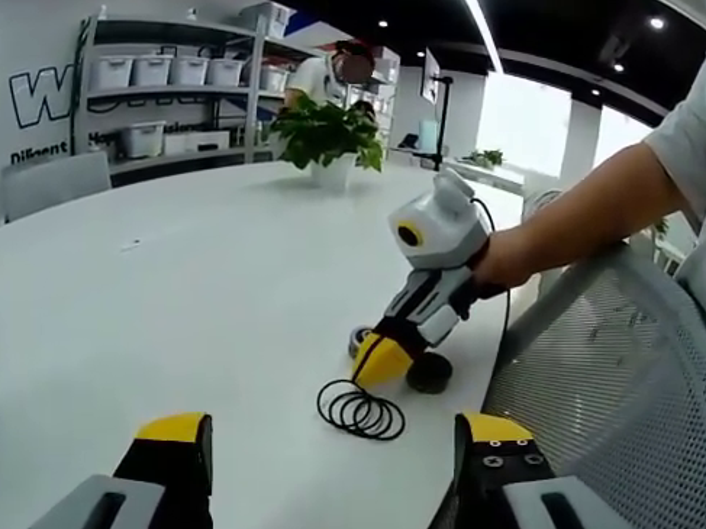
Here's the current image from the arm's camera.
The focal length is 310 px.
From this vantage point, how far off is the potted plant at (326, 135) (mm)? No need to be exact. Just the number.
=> 863
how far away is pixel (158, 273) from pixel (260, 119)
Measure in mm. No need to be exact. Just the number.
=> 2969
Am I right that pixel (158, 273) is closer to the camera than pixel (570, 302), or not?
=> No.
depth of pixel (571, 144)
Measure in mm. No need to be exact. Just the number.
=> 3969
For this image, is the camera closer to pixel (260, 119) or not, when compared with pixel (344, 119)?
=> No.
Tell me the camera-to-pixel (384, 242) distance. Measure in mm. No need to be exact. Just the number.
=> 597
